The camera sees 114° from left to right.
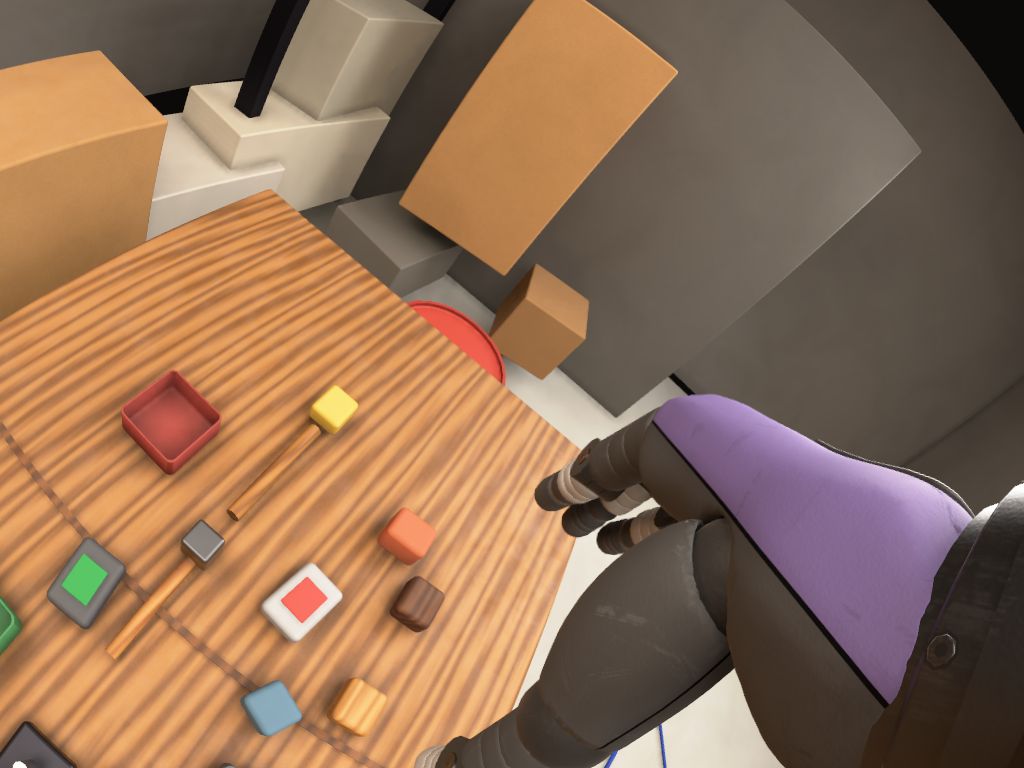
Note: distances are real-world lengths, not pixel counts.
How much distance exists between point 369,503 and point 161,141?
89.8 centimetres

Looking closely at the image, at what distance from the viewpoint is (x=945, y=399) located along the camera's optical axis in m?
2.534

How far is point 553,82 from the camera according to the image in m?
1.314

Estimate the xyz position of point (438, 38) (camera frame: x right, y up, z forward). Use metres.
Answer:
(-0.302, 1.418, 1.776)

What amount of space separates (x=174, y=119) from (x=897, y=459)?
4305 millimetres

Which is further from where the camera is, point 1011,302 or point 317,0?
point 1011,302

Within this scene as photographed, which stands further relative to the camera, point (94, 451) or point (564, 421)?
point (564, 421)

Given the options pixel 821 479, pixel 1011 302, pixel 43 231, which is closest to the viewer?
pixel 821 479

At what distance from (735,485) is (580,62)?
1.511 meters

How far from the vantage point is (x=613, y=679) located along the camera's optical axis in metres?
0.074

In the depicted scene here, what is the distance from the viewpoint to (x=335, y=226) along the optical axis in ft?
5.632

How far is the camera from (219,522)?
539 millimetres

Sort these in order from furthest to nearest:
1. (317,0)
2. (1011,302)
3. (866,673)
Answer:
1. (1011,302)
2. (317,0)
3. (866,673)

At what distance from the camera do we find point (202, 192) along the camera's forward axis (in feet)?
3.791

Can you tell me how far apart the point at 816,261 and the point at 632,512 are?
5.741 feet

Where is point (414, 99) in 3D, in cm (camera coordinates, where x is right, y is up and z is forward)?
(-41.8, 122.1, 195.7)

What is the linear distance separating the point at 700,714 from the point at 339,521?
5.929 feet

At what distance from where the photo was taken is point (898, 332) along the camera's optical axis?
97.63 inches

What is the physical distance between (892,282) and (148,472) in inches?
129.03

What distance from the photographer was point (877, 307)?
8.091 ft

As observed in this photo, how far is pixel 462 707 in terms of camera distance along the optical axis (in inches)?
22.52

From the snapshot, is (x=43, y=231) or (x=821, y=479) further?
(x=43, y=231)

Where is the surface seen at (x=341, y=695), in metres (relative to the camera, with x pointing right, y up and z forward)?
(-0.189, -0.345, 0.478)
